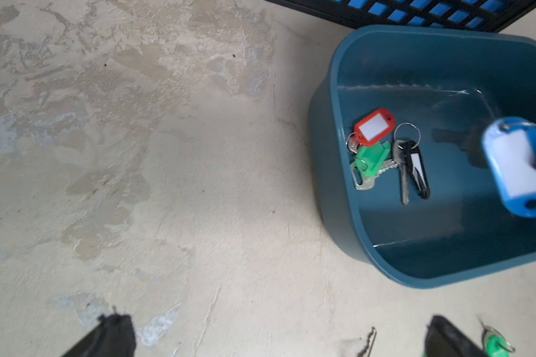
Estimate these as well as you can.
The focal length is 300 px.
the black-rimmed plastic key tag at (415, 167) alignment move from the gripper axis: Right 11.8 cm, down 3.8 cm.
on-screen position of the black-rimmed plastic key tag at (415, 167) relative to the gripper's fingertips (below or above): Above.
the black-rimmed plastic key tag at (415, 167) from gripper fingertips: 21.1 cm.
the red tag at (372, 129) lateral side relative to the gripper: Right.
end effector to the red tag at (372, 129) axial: 18.2 cm.
